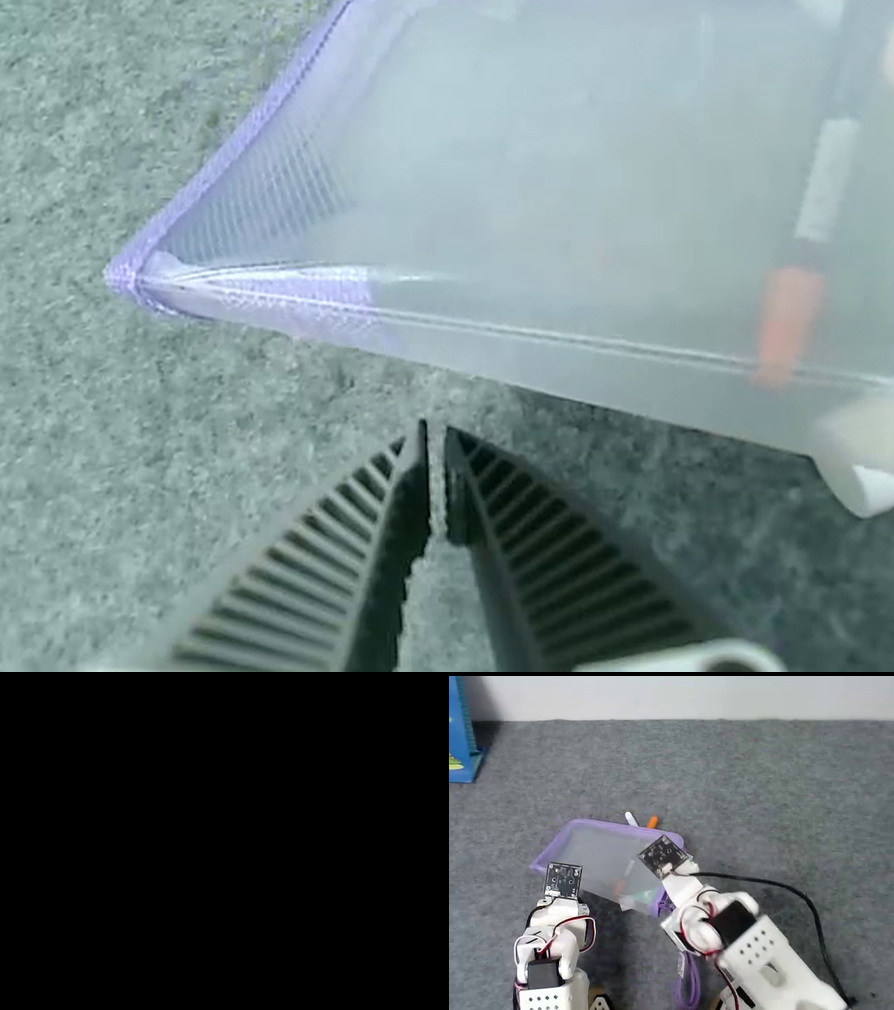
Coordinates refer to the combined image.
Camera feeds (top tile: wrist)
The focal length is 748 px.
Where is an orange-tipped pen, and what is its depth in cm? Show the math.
Location: (788, 313)
Edge pixels: (772, 382), (800, 268)
Span in the image = sqrt((800 - 772)^2 + (382 - 268)^2) = 117 px
Actual span ≈ 2.6 cm
Depth = focal length * actual span / span in the image = 748 * 2.6 / 117 = 16.6 cm
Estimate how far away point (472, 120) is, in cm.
19.9
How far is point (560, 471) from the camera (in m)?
0.163
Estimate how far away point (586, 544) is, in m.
0.098
